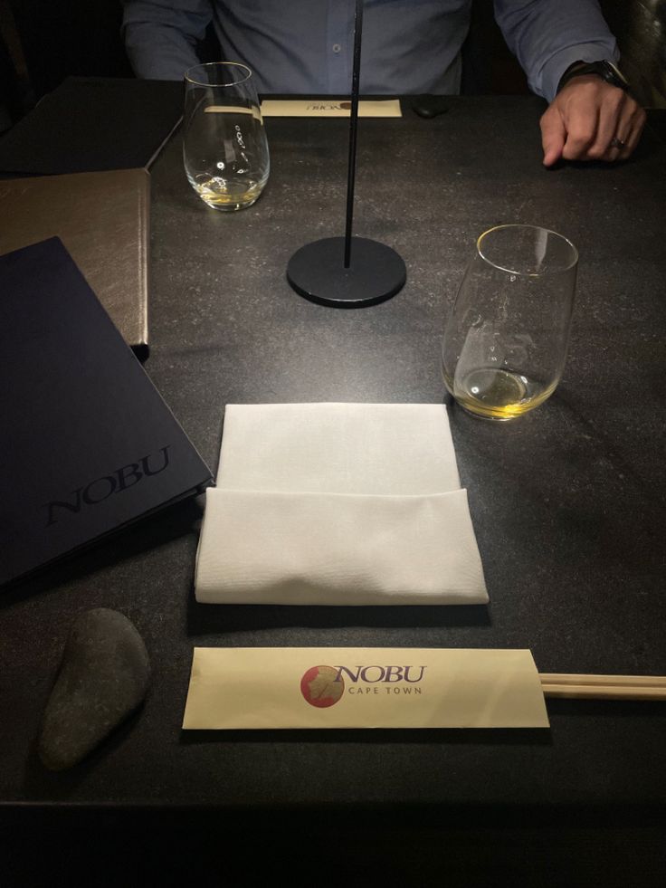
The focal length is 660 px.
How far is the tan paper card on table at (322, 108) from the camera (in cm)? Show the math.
Edge pixels: (260, 108), (401, 109)
True size ≈ 22.6 cm
Apparent size = √((401 − 260)² + (109 − 108)²) = 141 px
Distance = focal length × true size ÷ apparent size = 660 × 22.6 ÷ 141 = 105.8 cm
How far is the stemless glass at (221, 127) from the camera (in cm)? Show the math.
Edge pixels: (226, 62), (225, 210)
True size ≈ 18.2 cm
Apparent size = √((226 − 225)² + (210 − 62)²) = 148 px
Distance = focal length × true size ÷ apparent size = 660 × 18.2 ÷ 148 = 81.2 cm
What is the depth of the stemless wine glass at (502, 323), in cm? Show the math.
Edge pixels: (529, 225), (494, 421)
True size ≈ 17.2 cm
Apparent size = √((529 − 494)² + (421 − 225)²) = 199 px
Distance = focal length × true size ÷ apparent size = 660 × 17.2 ÷ 199 = 57.0 cm
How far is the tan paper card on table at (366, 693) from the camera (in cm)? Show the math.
Edge pixels: (189, 689), (543, 689)
True size ≈ 22.0 cm
Apparent size = 543 − 189 = 354 px
Distance = focal length × true size ÷ apparent size = 660 × 22.0 ÷ 354 = 41.0 cm
